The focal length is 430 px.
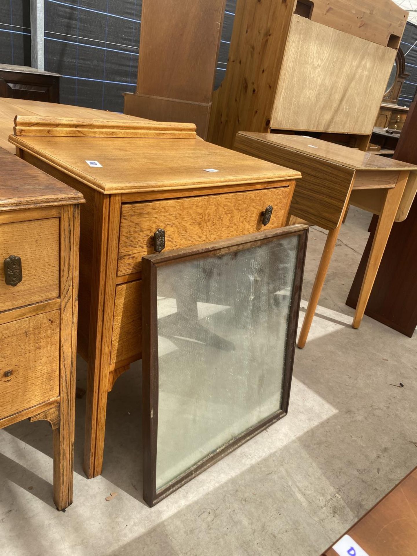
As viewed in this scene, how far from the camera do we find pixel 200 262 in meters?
1.22

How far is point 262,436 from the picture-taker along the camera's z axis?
1.58m

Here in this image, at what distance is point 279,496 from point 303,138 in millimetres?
1812

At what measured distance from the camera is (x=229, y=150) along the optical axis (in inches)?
64.1

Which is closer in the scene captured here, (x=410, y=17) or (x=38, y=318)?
(x=38, y=318)

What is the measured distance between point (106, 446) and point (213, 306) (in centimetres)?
61

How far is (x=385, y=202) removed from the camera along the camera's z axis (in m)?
2.07

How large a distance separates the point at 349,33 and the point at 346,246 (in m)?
1.71

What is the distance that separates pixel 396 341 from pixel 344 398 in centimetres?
72

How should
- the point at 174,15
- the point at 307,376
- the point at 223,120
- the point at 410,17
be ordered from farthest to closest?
the point at 410,17 → the point at 223,120 → the point at 174,15 → the point at 307,376

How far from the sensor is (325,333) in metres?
2.33

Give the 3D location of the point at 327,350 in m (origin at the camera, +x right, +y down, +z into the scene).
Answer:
(0.61, 0.37, 2.17)

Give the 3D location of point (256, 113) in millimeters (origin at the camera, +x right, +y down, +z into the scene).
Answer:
(285, -986, 2551)

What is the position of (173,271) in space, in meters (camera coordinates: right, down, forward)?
(-0.10, -0.02, 1.15)

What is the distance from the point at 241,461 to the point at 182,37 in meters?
2.15

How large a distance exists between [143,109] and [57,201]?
211 cm

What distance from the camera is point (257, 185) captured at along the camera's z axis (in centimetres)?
132

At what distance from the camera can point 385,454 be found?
1584mm

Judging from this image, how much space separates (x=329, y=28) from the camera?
251 cm

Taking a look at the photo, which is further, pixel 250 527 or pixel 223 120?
pixel 223 120

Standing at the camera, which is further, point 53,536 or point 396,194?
point 396,194

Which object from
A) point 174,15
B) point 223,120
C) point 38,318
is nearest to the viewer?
point 38,318

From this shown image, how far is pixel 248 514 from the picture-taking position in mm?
1274
